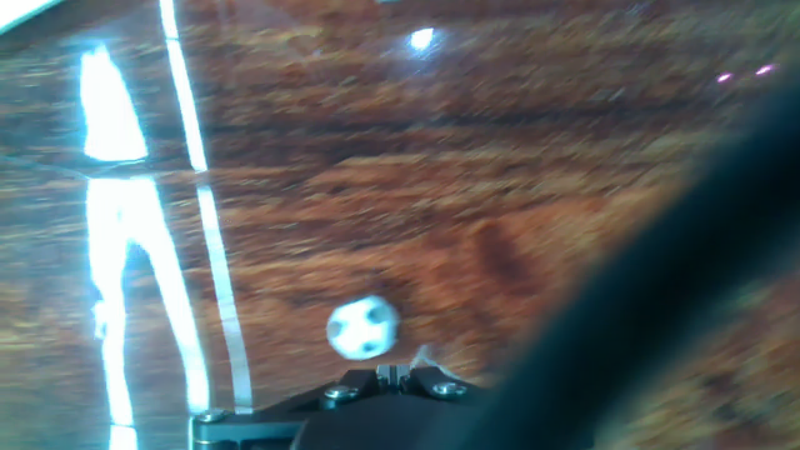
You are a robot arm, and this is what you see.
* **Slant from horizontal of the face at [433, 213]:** 0°
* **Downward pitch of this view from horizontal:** 88°
